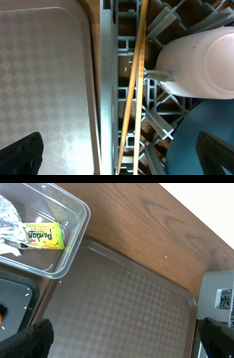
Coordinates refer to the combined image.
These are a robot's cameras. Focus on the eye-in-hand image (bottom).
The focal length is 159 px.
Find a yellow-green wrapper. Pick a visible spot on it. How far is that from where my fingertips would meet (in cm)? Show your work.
Where the fingertips would meet: pixel (123, 326), depth ≈ 9.5 cm
Yellow-green wrapper: pixel (43, 234), depth ≈ 29.7 cm
Ahead = object depth − fingertip depth = 29.7 − 9.5 = 20.2 cm
Right of the fingertips ≈ -15.3 cm
Down from the fingertips ≈ -10.3 cm
Total distance = √(ahead² + right² + down²) = √(20.2² + (-15.3)² + (-10.3)²) = 27.4 cm
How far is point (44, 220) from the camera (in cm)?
30.9
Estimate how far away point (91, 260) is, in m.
0.34
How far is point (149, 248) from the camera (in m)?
0.44
